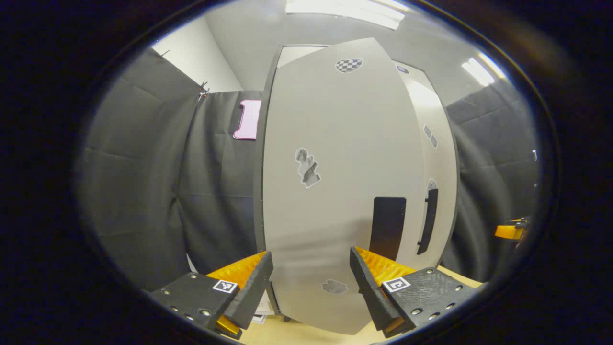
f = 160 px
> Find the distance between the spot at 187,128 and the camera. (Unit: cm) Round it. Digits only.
74
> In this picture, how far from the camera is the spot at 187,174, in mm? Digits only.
701
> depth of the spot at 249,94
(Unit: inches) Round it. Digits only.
37
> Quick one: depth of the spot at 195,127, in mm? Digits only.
768
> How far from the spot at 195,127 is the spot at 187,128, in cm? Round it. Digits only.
5
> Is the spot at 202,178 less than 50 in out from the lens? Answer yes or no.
Yes
